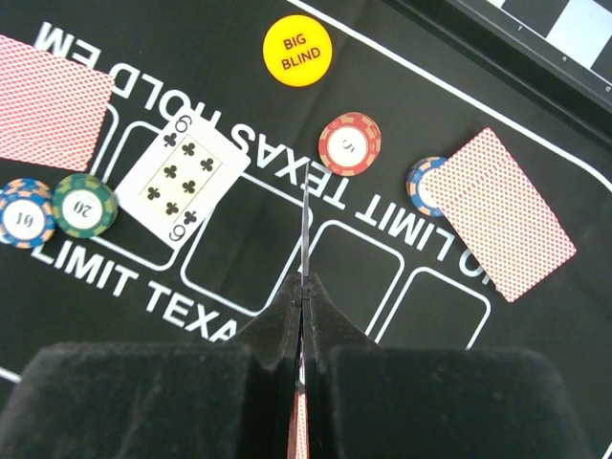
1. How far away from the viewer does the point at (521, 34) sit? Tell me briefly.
The point at (521, 34) sits 23.7 cm from the camera.
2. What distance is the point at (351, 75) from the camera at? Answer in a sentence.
The camera is separated from the point at (351, 75) by 27.1 cm.
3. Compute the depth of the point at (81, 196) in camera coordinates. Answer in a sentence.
From the viewpoint of this photo, the point at (81, 196) is 25.7 cm away.
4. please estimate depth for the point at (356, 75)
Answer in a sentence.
In camera coordinates, the point at (356, 75) has a depth of 27.1 cm.
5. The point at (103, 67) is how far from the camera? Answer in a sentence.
The image puts the point at (103, 67) at a depth of 26.4 cm.
